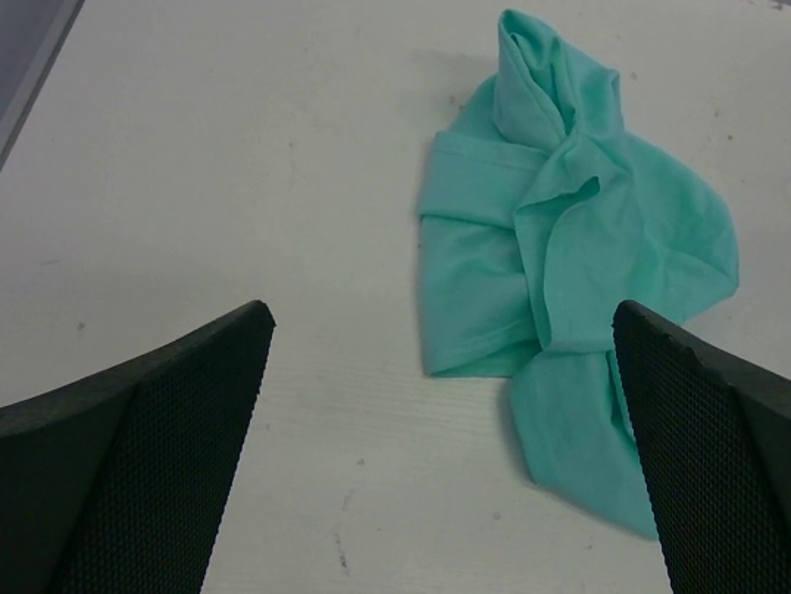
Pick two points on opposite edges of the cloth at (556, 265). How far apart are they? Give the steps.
Actual size ≈ 20.4 cm
Edges: (421, 221), (698, 311)
Apparent size = sqrt((698 - 421)^2 + (311 - 221)^2) = 291 px
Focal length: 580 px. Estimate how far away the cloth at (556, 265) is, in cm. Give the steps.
Depth = focal length * actual size / apparent size = 580 * 20.4 / 291 = 40.7 cm
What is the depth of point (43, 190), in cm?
38.0
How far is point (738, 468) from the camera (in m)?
0.084
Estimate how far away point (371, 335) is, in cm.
39.3
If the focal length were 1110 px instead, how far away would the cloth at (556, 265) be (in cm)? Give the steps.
Depth = focal length * actual size / apparent size = 1110 * 20.4 / 291 = 77.8 cm
